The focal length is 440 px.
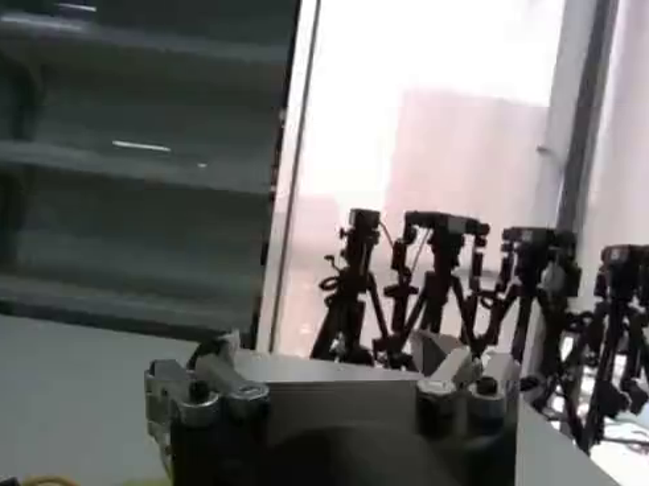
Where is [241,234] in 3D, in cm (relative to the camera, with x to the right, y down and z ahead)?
(-28.2, -2.8, 147.6)

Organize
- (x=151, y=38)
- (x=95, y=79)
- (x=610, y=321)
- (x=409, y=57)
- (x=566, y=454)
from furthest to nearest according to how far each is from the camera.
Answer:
(x=409, y=57)
(x=95, y=79)
(x=610, y=321)
(x=151, y=38)
(x=566, y=454)

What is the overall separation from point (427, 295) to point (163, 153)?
994mm

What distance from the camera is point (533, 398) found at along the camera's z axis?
1.272 meters

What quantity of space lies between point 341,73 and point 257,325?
1050 mm

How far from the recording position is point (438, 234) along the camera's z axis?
1.301 m

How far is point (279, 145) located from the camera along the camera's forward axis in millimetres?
1013

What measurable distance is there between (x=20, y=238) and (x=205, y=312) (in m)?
0.822

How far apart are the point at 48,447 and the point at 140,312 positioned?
0.804 metres

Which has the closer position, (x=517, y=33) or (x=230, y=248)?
(x=230, y=248)

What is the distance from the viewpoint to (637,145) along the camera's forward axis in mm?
1703

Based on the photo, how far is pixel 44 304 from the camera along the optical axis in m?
1.114

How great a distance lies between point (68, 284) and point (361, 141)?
1.086 m

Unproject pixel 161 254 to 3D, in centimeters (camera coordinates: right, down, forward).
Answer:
(-55.3, 3.8, 147.6)

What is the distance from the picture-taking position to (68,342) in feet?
1.983

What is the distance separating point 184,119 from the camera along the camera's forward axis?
4.912 feet

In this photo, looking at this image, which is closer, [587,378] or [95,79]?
[587,378]

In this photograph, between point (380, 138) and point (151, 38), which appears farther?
point (380, 138)

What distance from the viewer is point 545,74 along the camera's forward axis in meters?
1.699

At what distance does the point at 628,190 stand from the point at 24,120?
87.46 inches

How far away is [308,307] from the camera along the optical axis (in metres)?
1.581

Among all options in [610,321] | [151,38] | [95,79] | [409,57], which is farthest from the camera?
[409,57]

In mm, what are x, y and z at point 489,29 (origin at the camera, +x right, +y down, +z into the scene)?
(628, -811, 1680)
